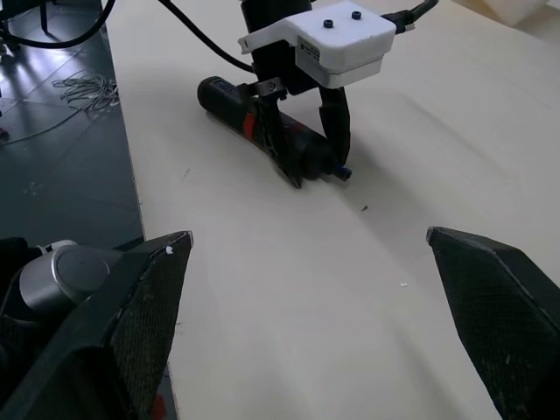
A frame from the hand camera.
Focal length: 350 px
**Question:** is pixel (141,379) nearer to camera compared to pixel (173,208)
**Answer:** yes

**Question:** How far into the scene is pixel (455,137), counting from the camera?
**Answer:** ~31.0 cm

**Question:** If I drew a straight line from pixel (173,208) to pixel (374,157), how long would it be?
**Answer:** ~17.4 cm

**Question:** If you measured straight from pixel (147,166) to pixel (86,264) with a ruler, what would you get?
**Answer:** ~15.4 cm

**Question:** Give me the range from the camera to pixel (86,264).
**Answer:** ~37.6 cm

